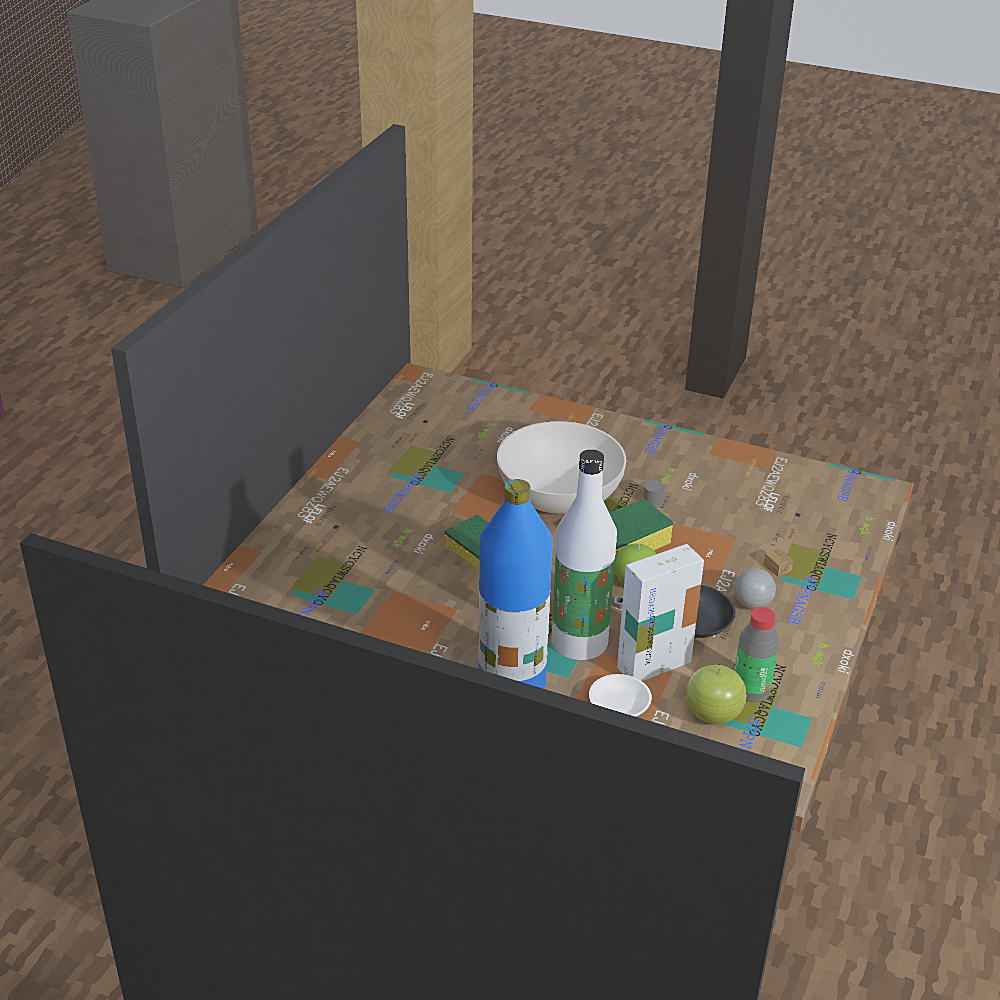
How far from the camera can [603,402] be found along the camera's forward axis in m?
3.973

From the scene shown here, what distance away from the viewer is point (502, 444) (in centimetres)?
221.0

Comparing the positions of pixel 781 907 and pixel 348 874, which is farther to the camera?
pixel 781 907

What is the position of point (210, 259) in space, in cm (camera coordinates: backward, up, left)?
(-455.4, 74.9, 90.1)

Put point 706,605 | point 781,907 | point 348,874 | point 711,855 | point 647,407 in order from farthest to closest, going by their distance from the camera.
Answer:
1. point 647,407
2. point 781,907
3. point 706,605
4. point 348,874
5. point 711,855

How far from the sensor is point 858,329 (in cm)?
431.6

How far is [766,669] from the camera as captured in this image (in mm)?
1841

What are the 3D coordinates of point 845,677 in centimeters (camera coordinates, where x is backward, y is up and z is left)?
(-191.4, -23.2, -45.2)

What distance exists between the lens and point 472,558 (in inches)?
81.74

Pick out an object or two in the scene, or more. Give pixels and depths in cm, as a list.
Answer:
- bowl (621, 694): 187.6 cm
- bottle (584, 567): 183.9 cm

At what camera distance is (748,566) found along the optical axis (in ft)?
6.877

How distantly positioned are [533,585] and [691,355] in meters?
2.309

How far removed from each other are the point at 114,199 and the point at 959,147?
3069 millimetres

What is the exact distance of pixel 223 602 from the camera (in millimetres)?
1582

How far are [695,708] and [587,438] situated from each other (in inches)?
22.74

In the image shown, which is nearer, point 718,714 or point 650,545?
point 718,714

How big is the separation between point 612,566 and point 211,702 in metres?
0.530

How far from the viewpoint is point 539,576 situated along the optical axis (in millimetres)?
1752
